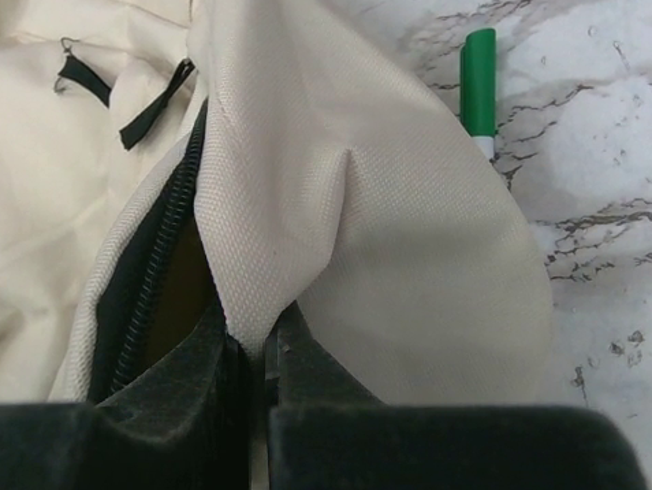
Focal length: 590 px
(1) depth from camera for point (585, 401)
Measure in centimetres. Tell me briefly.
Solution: From where the picture was taken, point (585, 401) is about 21.7 centimetres away.
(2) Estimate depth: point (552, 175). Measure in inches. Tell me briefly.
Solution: Seen from the camera, point (552, 175) lies at a depth of 8.9 inches.
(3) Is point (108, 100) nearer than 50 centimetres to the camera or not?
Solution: yes
